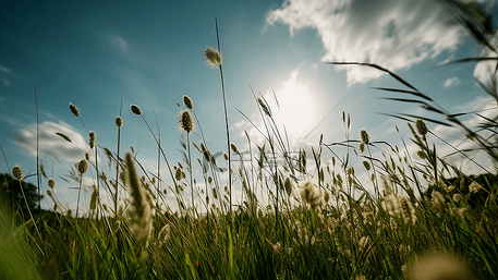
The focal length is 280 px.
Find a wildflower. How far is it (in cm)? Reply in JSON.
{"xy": [137, 204], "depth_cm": 20.5}
